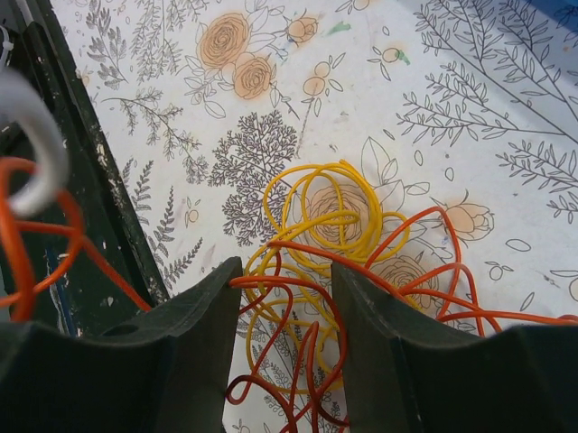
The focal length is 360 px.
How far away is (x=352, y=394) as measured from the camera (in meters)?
0.102

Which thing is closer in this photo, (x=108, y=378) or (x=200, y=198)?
(x=108, y=378)

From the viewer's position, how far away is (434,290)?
14.4 cm

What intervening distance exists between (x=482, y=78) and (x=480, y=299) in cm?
9.6

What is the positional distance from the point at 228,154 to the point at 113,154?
102mm

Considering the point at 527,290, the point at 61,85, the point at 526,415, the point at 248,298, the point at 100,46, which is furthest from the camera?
the point at 61,85

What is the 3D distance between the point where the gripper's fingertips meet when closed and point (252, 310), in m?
0.048

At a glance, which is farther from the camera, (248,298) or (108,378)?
(248,298)

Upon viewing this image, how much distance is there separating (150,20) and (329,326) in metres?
0.257

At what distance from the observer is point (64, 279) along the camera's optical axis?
0.853 feet

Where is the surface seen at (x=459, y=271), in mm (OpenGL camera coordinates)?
(70, -21, -146)

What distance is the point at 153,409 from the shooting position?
0.061 meters

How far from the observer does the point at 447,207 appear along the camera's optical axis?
0.153 meters

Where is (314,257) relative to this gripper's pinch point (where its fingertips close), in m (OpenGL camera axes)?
(0.014, 0.001, -0.025)

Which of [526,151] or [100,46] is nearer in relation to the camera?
[526,151]

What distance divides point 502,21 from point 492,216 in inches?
3.52

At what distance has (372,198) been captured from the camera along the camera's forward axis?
0.535ft

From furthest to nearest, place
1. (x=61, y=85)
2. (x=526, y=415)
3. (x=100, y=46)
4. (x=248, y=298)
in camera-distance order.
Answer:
1. (x=61, y=85)
2. (x=100, y=46)
3. (x=248, y=298)
4. (x=526, y=415)

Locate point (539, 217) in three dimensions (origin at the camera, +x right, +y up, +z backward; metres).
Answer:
(0.098, 0.001, -0.138)

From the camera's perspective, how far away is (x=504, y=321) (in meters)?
0.137

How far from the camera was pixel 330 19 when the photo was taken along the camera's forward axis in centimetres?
19.7

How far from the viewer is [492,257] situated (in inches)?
5.60

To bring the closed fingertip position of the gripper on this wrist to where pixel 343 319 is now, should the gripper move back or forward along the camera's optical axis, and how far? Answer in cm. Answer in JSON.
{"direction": "back", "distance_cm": 3.2}

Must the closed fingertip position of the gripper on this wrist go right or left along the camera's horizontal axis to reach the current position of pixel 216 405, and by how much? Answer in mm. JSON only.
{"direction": "left", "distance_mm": 19}

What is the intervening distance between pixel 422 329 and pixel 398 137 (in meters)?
0.115

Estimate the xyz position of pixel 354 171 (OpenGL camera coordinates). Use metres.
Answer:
(0.031, 0.023, -0.170)

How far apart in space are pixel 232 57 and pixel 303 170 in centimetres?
9.6
